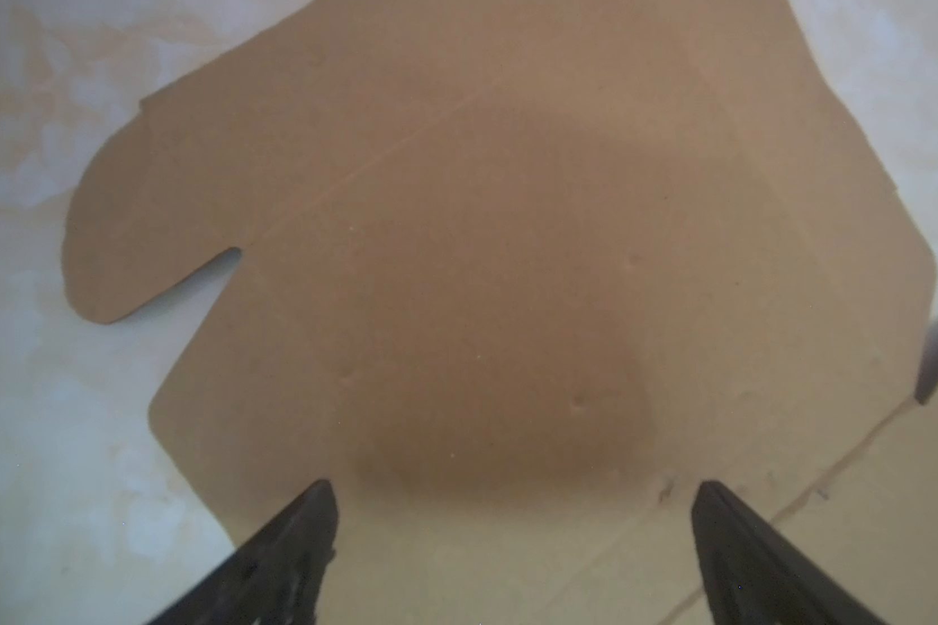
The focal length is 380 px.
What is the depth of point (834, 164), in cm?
13.7
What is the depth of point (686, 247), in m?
0.126
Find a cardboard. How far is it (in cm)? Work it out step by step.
Pixel: (578, 291)
Opposite edges: (192, 485), (840, 104)
Size in pixels = sqrt((840 - 192)^2 + (485 - 104)^2) = 752 px
Real size: about 24.7 cm
Distance = focal length * real size / size in pixels = 380 * 24.7 / 752 = 12.5 cm
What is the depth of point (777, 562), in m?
0.066
